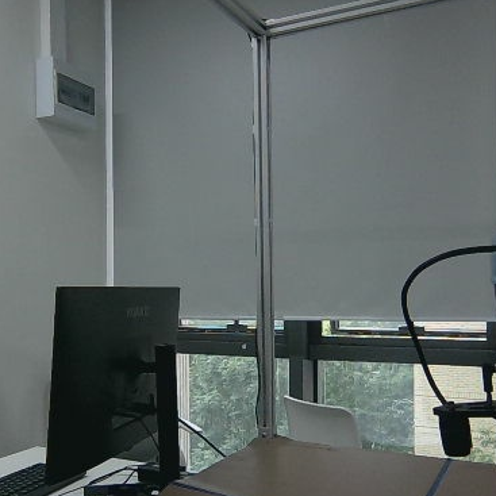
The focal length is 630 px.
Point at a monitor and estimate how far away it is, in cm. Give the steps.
Pixel: (112, 398)
Edge pixels: (112, 457), (113, 287)
Size in pixels = sqrt((113 - 112)^2 + (457 - 287)^2) = 170 px
Real size ≈ 31.0 cm
Distance = focal length * real size / size in pixels = 630 * 31.0 / 170 = 114.9 cm
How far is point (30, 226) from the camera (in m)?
2.432
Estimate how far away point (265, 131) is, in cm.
136.8
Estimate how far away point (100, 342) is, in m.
1.083
